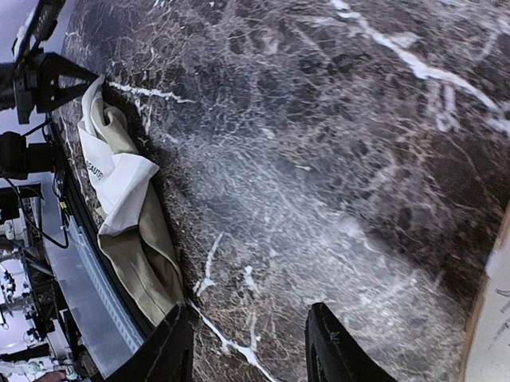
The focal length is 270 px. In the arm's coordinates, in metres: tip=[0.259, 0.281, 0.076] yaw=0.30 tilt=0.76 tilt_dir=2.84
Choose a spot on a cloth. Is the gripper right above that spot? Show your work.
Cloth: pixel (133, 236)
Going straight down, the gripper lands at: (318, 279)
Gap right in the image: about -0.167 m
Gap up in the image: about 0.005 m
Image right, in the arm's axes = (cos(yaw), sin(yaw)) = (cos(0.30), sin(0.30)) = (0.955, 0.296)
Image up, in the arm's axes = (-sin(yaw), cos(yaw)) = (-0.296, 0.955)
Move = gap right * image right + gap up * image up = -0.167 * (0.955, 0.296) + 0.005 * (-0.296, 0.955) = (-0.161, -0.045) m
New position = tip + move = (0.259, 0.281) + (-0.161, -0.045) = (0.098, 0.236) m
Length of the move = sqrt((-0.161)^2 + (-0.045)^2) = 0.167 m
Lined up (within 0.02 m)? 0.167 >= 0.02, so no
